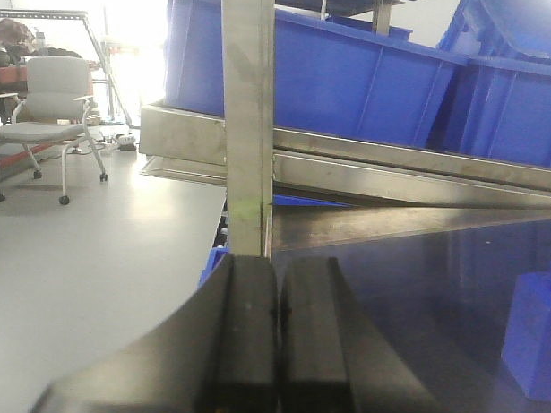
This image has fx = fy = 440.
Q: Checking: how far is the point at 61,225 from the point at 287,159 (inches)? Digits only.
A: 76.9
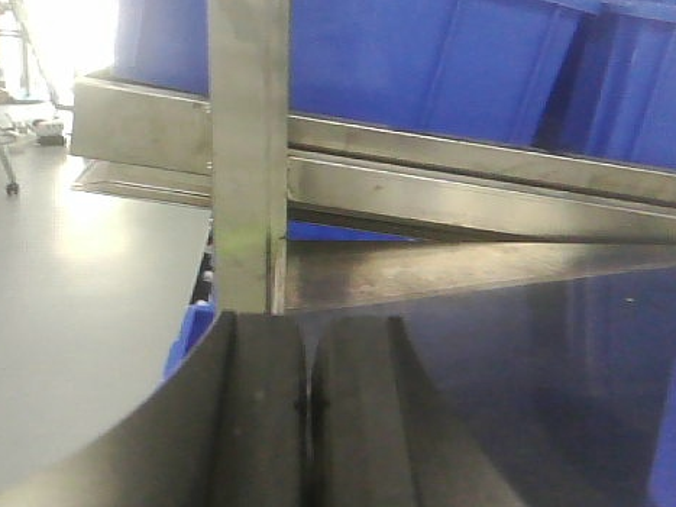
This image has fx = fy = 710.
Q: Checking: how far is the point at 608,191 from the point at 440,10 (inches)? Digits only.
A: 9.1
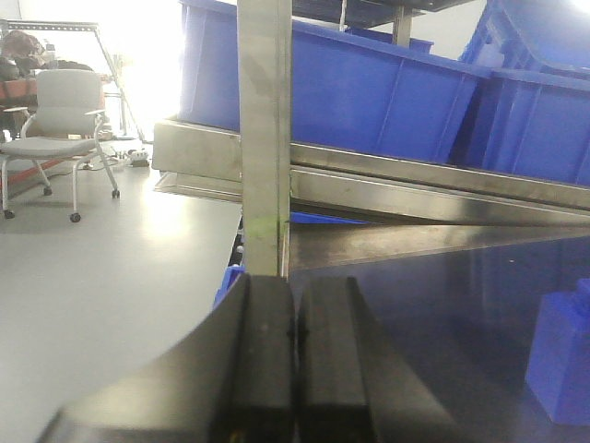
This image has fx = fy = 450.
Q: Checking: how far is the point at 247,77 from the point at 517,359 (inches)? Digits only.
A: 15.8
